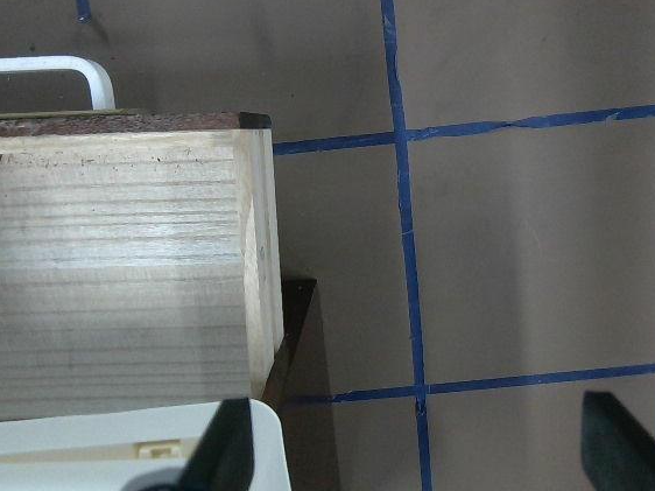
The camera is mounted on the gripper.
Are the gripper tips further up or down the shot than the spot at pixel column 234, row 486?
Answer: Up.
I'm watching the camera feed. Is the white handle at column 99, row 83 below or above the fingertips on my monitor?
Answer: Above.
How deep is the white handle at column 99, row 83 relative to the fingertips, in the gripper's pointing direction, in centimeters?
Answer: 15.6 centimeters.
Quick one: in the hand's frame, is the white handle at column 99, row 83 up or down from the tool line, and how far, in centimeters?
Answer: Up by 11.3 centimeters.
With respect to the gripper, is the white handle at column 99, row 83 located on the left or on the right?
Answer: Left.
